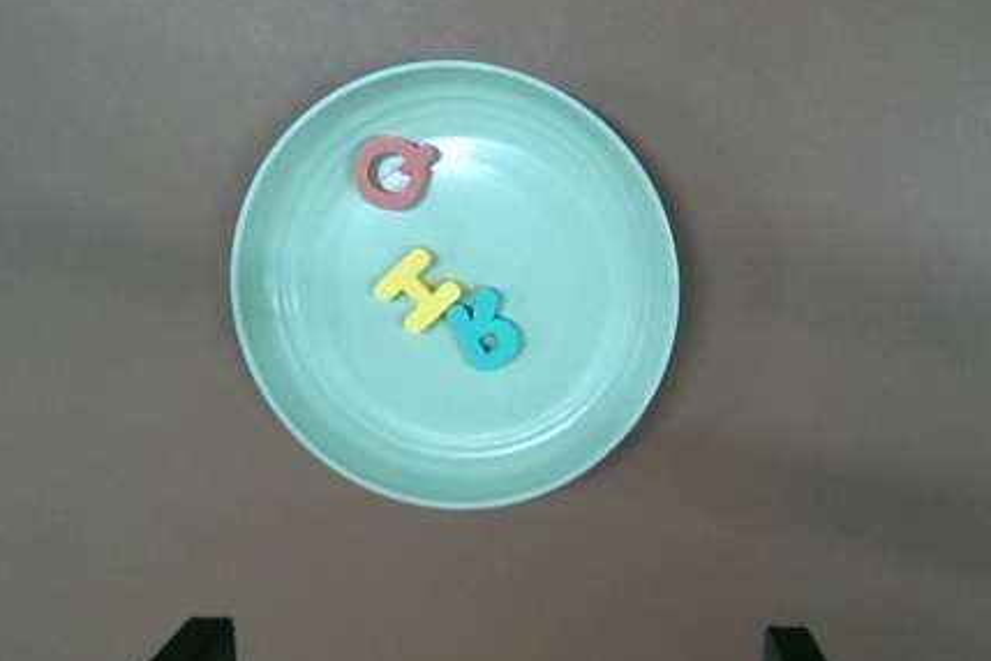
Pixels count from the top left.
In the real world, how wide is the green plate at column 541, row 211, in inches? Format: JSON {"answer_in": 7.8}
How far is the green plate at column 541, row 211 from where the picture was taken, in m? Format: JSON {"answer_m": 0.402}
